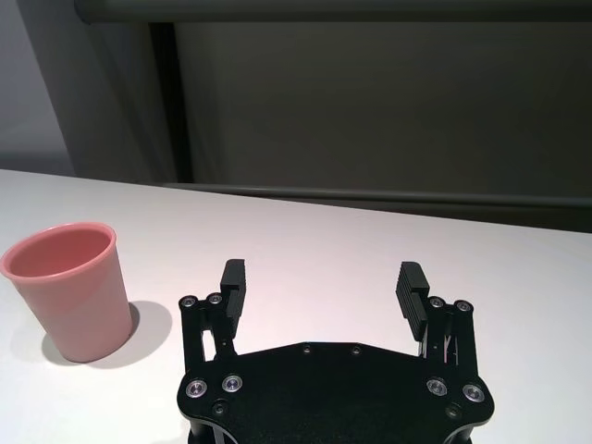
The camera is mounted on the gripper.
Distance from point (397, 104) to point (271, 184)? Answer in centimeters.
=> About 38.0 centimeters.
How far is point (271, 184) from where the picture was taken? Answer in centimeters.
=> Its depth is about 99.7 centimeters.
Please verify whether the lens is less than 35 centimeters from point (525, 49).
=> no
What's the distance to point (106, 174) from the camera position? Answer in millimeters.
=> It's about 716 millimeters away.
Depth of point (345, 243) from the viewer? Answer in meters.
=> Estimated at 0.398 meters.
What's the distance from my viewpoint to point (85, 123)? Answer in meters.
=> It's about 0.647 meters away.
